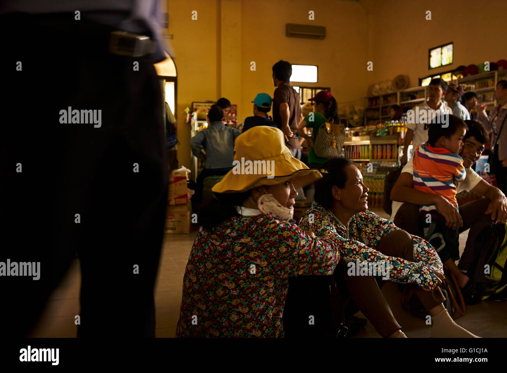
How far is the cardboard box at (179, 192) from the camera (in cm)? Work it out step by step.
Opposite edges: (177, 176), (177, 205)
Physical size ≈ 31.9 cm
Size in the image = 205 - 176 = 29 px
Focal length ≈ 410 px
Distance from the camera = focal length · physical size / size in the image = 410 · 31.9 / 29 = 451.0 cm
